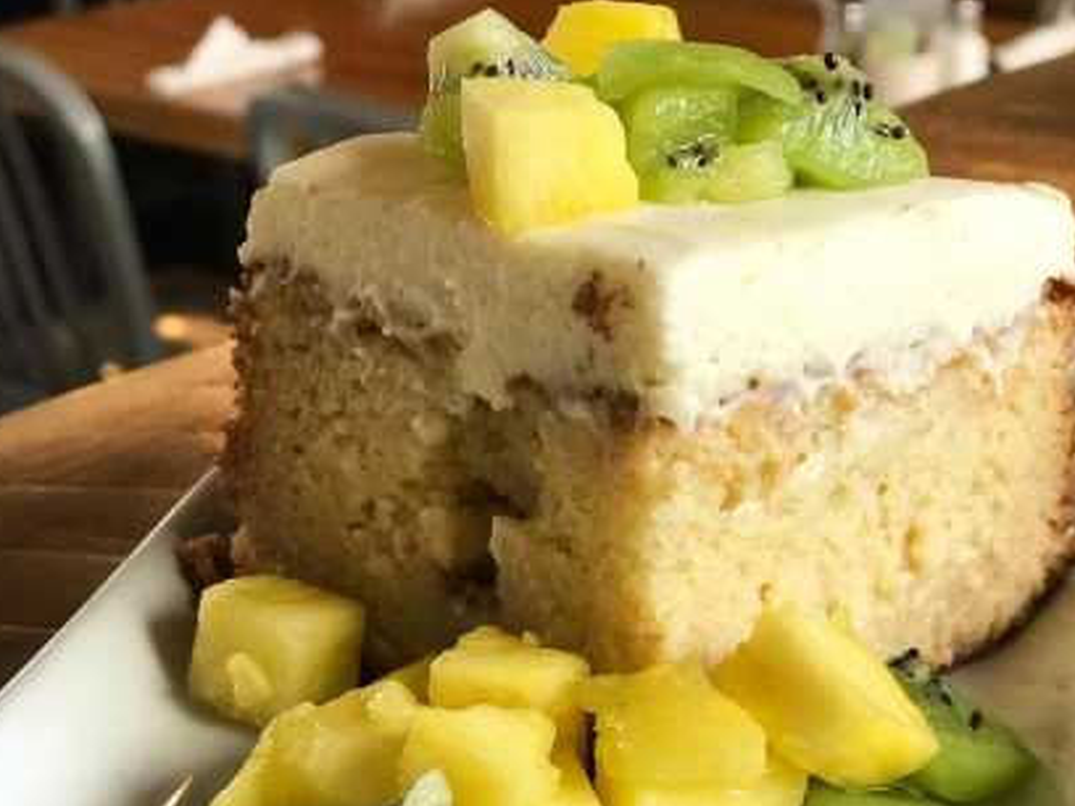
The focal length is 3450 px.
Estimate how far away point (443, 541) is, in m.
0.417
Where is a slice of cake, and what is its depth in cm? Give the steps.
Location: (660, 380)
Edges: (241, 364), (1071, 396)
Span in pixels = √((1071 − 241)² + (396 − 364)²) = 831 px
Physical span ≈ 9.8 cm
Distance = focal length × physical span ÷ span in pixels = 3450 × 9.8 ÷ 831 = 40.7 cm
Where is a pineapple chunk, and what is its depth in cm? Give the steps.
Location: (826, 701)
Edges: (746, 641), (918, 767)
Span in pixels = √((918 − 746)² + (767 − 641)²) = 213 px
Physical span ≈ 2.3 cm
Distance = focal length × physical span ÷ span in pixels = 3450 × 2.3 ÷ 213 = 37.3 cm
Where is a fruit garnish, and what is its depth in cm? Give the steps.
Location: (657, 109)
Edges: (425, 109), (920, 146)
Span in pixels = √((920 − 425)² + (146 − 109)²) = 496 px
Physical span ≈ 5.8 cm
Distance = focal length × physical span ÷ span in pixels = 3450 × 5.8 ÷ 496 = 40.3 cm
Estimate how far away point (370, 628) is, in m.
0.426
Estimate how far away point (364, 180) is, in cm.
40.9
